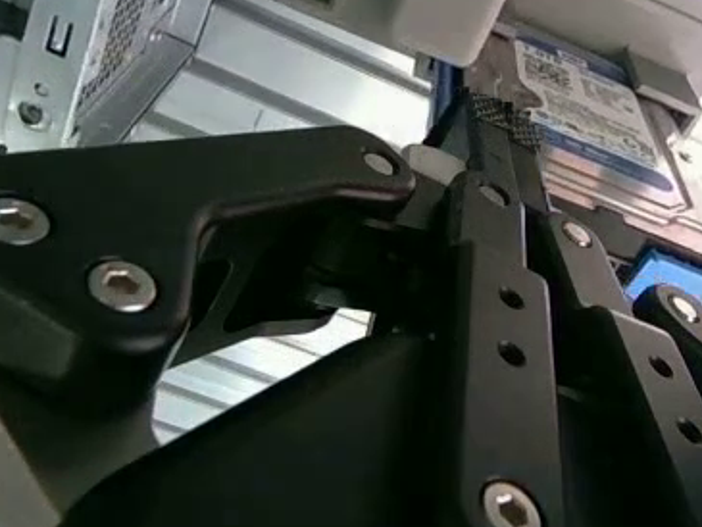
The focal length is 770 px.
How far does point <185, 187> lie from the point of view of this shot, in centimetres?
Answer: 9.2
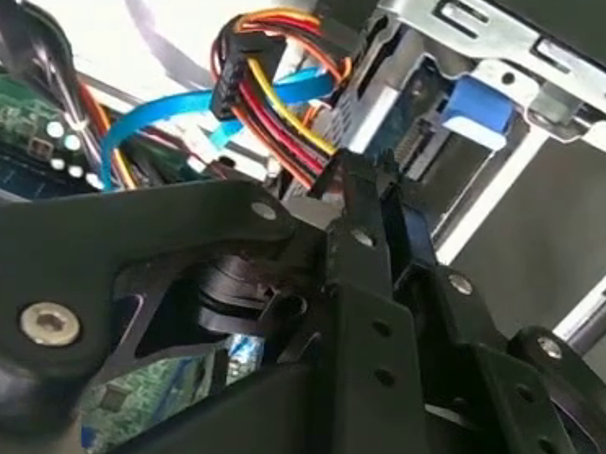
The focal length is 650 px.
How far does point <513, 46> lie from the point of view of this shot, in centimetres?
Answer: 14.1
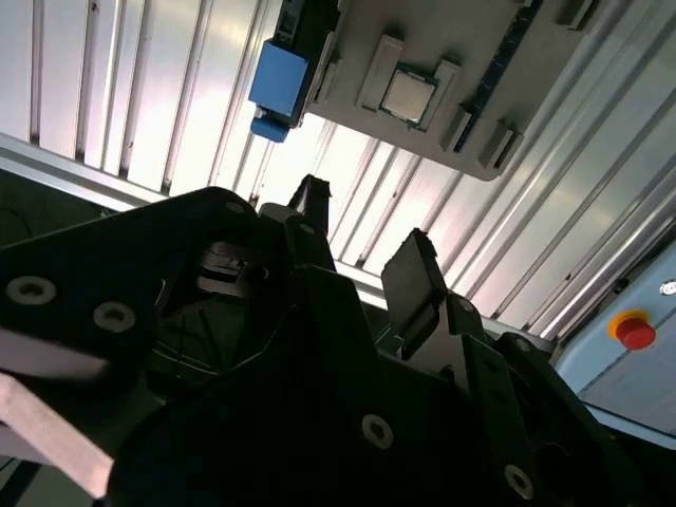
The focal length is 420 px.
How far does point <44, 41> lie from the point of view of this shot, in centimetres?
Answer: 33.0
